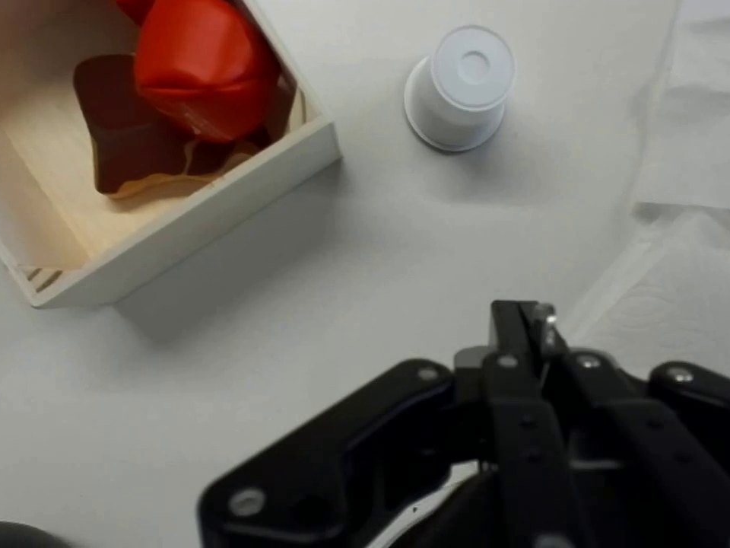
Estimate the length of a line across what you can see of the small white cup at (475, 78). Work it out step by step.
Real size ≈ 6.0 cm
Edges: (418, 136), (508, 46)
Apparent size = √((508 − 418)² + (136 − 46)²) = 127 px
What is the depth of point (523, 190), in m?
0.281
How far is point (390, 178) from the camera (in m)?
0.275
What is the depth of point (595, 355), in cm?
13.1
